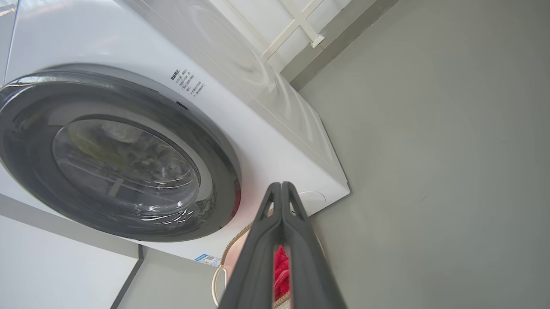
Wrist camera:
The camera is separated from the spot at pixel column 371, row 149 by 0.573m.
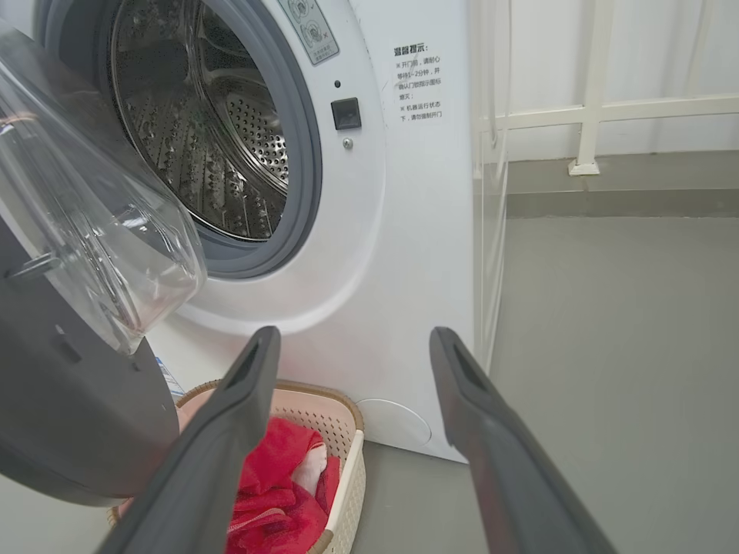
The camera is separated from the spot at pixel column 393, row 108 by 0.258m.
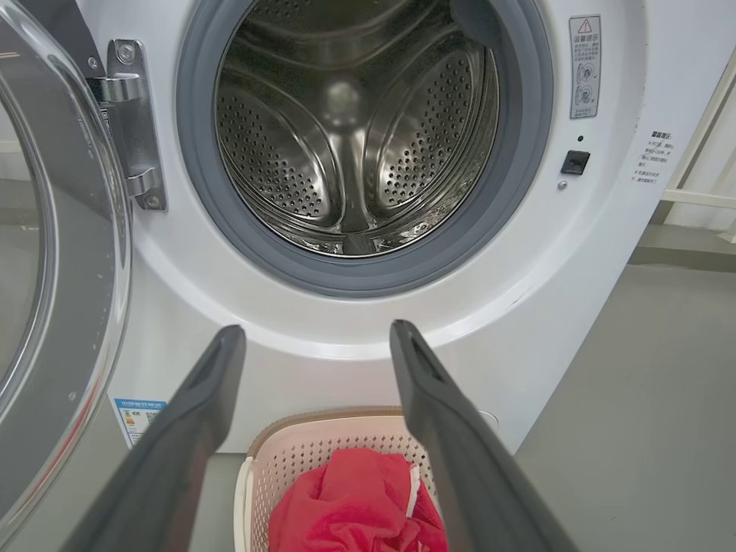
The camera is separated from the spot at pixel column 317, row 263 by 0.401m.
